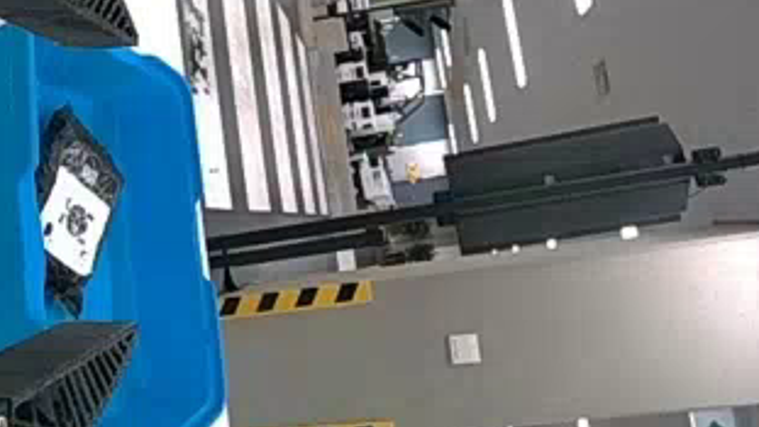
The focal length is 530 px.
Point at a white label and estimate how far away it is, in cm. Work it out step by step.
Pixel: (74, 215)
Opposite edges: (61, 261), (84, 186)
Apparent size = sqrt((84 - 61)**2 + (261 - 186)**2) = 78 px
Real size ~ 5.9 cm
Distance from the camera = focal length * real size / apparent size = 530 * 5.9 / 78 = 40.1 cm
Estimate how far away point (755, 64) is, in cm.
245.4
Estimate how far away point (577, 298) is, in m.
2.279
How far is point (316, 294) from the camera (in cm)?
245.2
